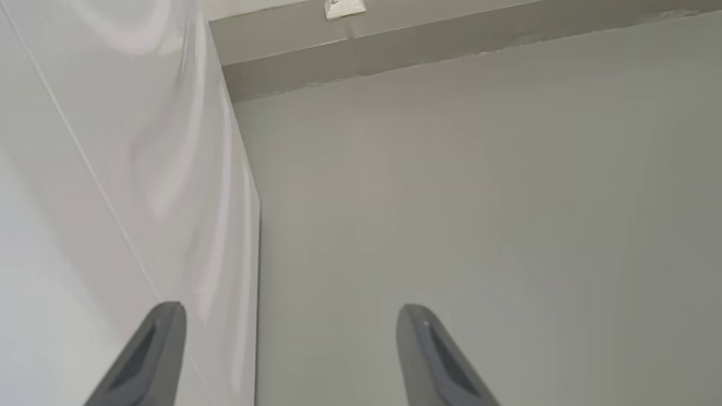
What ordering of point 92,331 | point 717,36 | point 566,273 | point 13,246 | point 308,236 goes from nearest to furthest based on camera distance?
point 13,246
point 92,331
point 566,273
point 308,236
point 717,36

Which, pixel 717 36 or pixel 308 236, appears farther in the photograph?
pixel 717 36

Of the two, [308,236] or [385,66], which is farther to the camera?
[385,66]

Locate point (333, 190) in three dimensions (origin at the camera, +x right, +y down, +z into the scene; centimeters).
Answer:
(-4.2, -1.7, 76.9)

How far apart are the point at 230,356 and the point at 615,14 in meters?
0.906

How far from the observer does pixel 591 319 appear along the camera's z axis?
54.4cm

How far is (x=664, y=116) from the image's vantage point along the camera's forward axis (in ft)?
2.636

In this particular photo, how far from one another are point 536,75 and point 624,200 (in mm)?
331

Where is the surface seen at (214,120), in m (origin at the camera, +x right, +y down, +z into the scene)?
(-0.147, -0.083, 0.534)

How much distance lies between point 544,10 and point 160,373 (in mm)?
1041

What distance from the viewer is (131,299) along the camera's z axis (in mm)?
250

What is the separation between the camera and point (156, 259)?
0.292 metres

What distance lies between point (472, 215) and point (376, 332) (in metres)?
0.213

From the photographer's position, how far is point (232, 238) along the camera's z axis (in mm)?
518

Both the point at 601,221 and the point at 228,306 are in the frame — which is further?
the point at 601,221

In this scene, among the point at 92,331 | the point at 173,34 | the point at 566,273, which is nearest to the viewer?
the point at 92,331

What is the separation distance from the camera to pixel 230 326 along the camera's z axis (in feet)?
1.469

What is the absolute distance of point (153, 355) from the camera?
0.084 m

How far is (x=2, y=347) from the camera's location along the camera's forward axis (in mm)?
224

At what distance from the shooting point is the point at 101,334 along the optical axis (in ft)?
0.750

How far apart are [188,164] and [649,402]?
16.81 inches

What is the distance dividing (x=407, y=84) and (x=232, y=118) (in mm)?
422

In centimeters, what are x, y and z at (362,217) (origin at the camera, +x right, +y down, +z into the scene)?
(-0.1, 2.0, 71.2)
